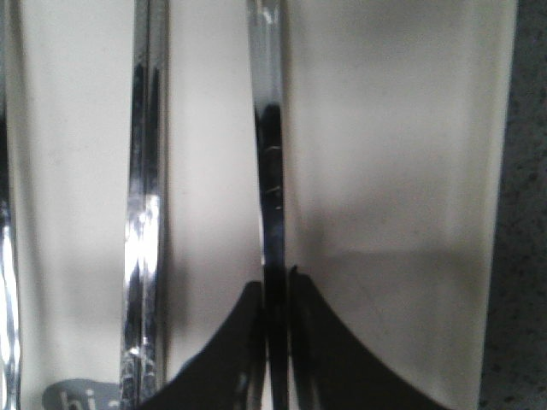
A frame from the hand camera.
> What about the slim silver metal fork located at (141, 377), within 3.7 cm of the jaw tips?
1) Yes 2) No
2)
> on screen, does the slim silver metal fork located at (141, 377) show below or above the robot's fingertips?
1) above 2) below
2)
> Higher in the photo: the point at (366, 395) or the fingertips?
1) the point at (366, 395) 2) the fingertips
2)
